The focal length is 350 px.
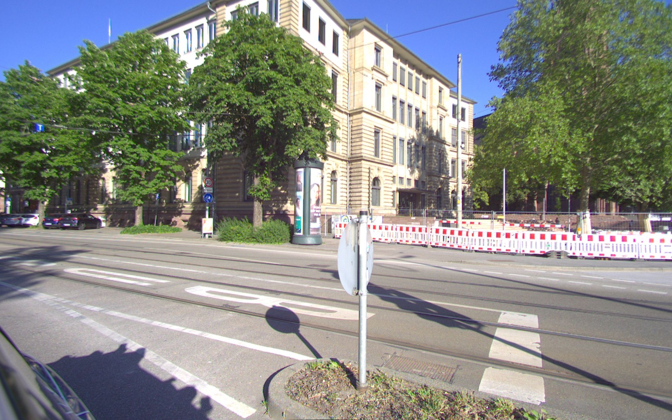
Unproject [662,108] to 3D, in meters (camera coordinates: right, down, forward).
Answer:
(19.64, -5.79, 20.70)

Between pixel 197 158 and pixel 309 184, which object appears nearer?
pixel 309 184

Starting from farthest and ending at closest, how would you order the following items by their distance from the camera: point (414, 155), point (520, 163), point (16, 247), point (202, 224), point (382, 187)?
point (414, 155)
point (382, 187)
point (202, 224)
point (520, 163)
point (16, 247)

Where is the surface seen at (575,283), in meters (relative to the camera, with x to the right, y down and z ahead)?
(5.84, 1.73, 8.35)

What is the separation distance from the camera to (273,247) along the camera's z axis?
1810 centimetres

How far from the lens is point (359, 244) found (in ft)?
65.5

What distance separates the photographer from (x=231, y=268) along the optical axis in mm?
9939

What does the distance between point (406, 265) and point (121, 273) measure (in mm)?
8149

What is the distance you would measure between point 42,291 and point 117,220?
34907mm

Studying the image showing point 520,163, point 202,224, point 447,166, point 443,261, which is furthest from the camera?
point 447,166

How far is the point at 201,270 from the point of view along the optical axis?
9.51 meters

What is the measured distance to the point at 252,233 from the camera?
19.2 metres

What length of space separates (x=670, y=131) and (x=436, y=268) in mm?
20458

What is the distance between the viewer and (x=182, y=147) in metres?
32.7

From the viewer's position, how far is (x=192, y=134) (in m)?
31.7

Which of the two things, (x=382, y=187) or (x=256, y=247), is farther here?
(x=382, y=187)

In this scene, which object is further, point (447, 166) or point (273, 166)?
point (447, 166)

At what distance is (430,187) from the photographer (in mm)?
43831

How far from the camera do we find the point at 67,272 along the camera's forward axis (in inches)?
356

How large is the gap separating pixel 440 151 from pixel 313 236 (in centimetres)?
3309

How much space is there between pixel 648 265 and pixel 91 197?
47.7 metres

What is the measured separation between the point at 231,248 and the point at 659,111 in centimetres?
2664

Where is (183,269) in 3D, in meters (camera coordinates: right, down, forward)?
(-4.07, 1.62, 9.65)
